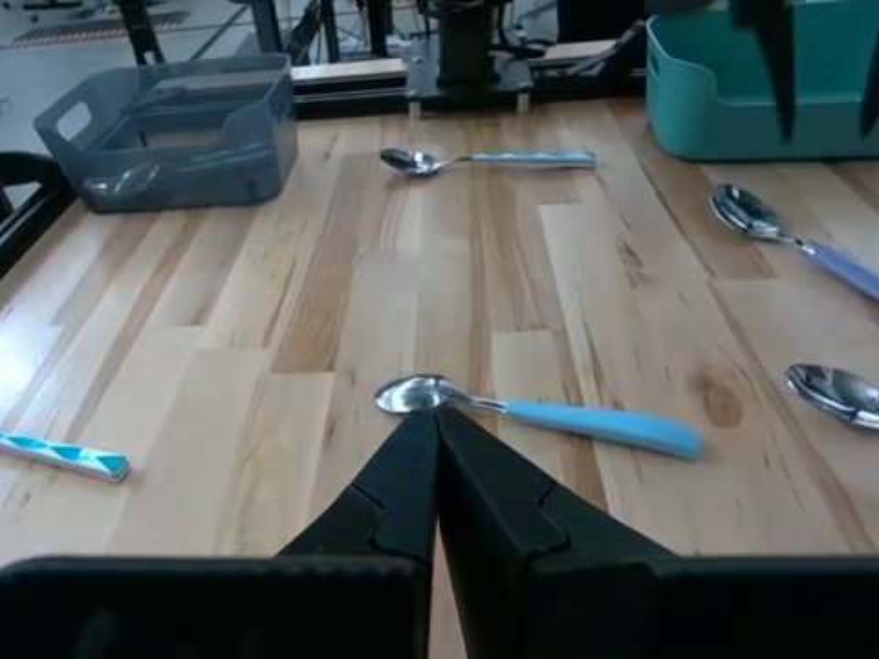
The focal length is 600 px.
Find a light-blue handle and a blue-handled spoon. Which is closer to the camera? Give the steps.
Light-blue handle: at (643, 431), depth: about 27.4 cm
Blue-handled spoon: at (420, 392), depth: about 31.2 cm
Comparison: 27.4 < 31.2
Answer: light-blue handle
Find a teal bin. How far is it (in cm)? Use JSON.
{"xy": [707, 83], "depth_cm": 42.3}
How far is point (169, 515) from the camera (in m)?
0.277
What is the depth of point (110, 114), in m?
0.576
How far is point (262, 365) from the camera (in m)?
0.349
